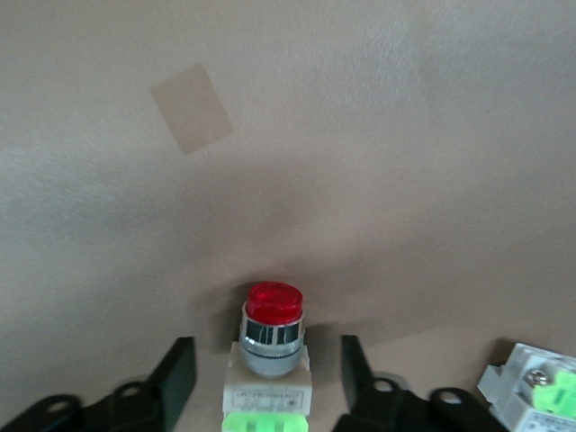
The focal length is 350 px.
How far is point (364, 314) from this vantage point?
0.166 metres

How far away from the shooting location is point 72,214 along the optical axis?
147 millimetres

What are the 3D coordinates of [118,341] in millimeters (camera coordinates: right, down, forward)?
(-81, 57, 163)

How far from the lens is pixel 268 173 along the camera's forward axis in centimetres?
14.7

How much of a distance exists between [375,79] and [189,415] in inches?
7.14

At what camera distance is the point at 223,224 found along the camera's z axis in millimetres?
152

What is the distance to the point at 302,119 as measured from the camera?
0.467 ft

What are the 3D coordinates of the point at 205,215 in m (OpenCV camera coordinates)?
(-0.037, -0.002, 0.150)

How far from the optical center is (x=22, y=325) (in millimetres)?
158

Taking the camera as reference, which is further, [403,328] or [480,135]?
[403,328]

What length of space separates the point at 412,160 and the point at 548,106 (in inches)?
2.41

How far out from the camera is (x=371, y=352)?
0.562 ft

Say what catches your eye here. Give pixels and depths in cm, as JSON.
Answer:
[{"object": "red button", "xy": [273, 337], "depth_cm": 13.7}]

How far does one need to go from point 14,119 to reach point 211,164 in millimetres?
78

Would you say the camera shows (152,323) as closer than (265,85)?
No

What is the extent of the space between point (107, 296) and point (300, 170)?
10.4 centimetres

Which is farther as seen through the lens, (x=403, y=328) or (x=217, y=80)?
(x=403, y=328)

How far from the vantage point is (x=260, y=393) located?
5.62 inches
